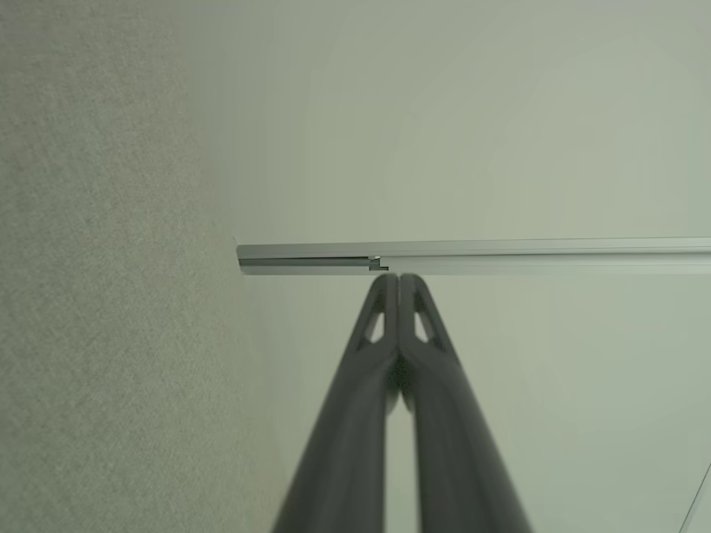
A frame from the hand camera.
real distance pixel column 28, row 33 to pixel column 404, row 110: 39 cm.
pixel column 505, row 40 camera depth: 45 cm.
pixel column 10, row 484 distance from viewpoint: 15 cm.
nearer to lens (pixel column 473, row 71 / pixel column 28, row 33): Pixel column 28, row 33.
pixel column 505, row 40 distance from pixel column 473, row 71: 5 cm.
